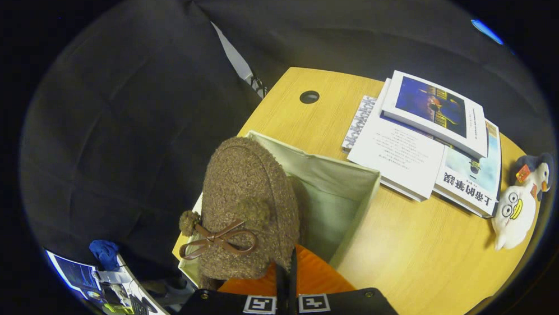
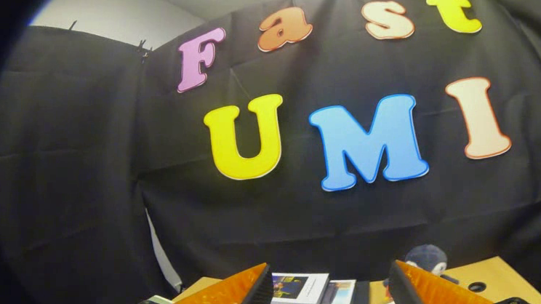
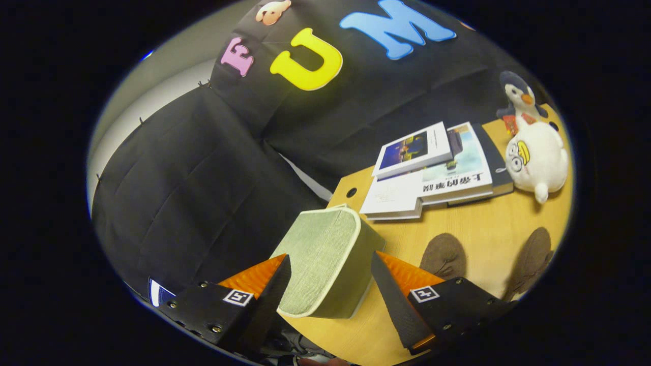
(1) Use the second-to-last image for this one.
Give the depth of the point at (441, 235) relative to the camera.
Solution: approx. 0.546 m
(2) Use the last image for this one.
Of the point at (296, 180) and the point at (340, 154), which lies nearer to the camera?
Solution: the point at (340, 154)
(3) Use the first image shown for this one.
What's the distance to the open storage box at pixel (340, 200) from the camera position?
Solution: approx. 0.323 m
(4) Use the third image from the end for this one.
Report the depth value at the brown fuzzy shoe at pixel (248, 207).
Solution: approx. 0.114 m
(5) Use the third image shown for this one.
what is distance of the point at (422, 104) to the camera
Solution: approx. 0.440 m
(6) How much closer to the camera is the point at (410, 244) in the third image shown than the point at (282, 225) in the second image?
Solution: 0.450 m
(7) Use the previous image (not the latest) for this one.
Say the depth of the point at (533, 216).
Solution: approx. 0.389 m
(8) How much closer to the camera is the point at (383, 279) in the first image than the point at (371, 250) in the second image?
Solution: 0.406 m
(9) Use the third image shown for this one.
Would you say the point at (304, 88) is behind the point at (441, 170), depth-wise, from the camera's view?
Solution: yes
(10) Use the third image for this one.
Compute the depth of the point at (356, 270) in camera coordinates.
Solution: approx. 0.288 m
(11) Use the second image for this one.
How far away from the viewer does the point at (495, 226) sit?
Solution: approx. 0.461 m
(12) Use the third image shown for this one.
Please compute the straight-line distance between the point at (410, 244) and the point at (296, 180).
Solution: approx. 0.889 m
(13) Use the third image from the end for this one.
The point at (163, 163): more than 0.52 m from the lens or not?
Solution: yes
